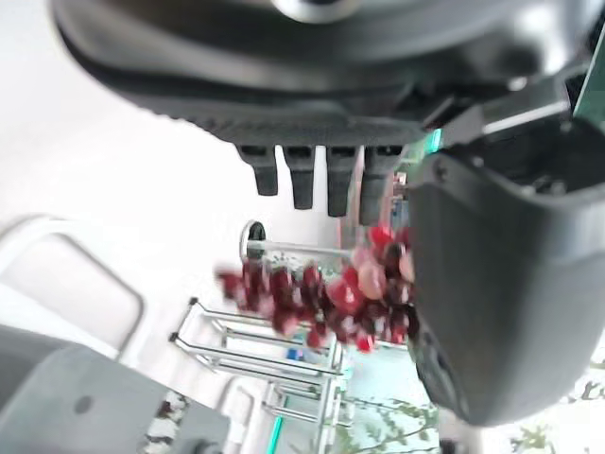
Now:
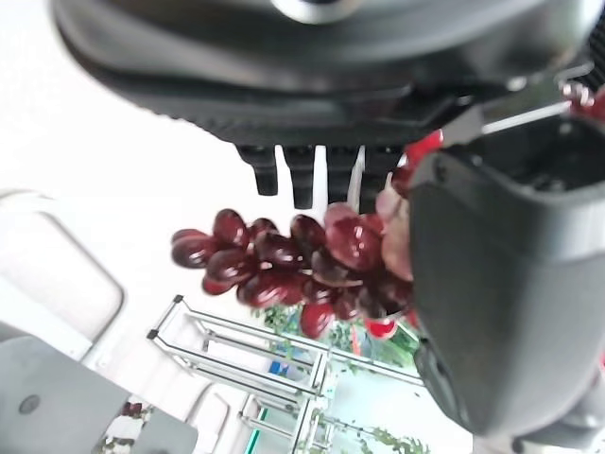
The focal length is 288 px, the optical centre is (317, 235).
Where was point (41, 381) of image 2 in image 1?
[91, 384]
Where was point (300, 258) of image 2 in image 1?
moved
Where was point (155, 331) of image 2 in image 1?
[175, 334]
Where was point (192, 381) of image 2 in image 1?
[215, 377]
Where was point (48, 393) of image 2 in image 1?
[99, 395]
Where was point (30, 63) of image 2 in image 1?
[26, 91]
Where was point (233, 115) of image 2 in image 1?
on the gripper
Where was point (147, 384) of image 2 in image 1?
[174, 383]
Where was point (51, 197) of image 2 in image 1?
[63, 217]
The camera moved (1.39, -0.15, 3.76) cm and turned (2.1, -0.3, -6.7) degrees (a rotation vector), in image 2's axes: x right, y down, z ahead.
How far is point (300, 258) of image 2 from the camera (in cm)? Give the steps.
In image 1: it moved, so can't triangulate
Depth ≈ 14.1 cm
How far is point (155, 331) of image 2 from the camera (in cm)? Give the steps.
In image 1: (175, 334)
Lens distortion: small
Corrected for the turn = (175, 334) rotated by (-2.1, 0.3, 6.7) degrees = (164, 328)
Parallax in x = 164 − 155 = 9 px, too small to triangulate
Depth ≈ 111.0 cm
